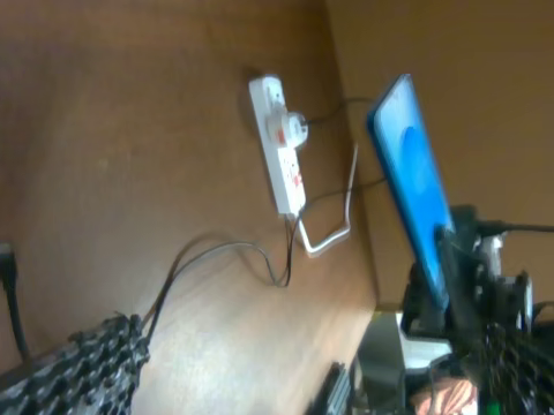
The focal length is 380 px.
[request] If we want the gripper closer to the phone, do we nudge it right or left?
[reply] Right
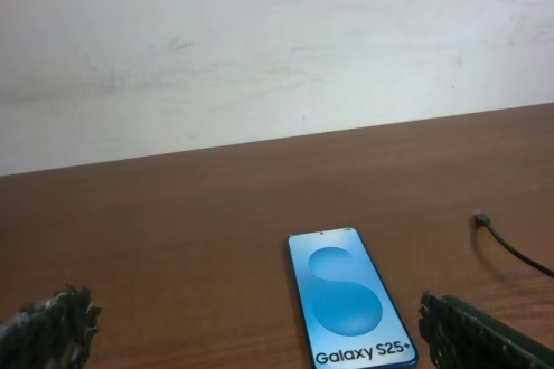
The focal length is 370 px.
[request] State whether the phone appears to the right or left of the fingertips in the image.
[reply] Right
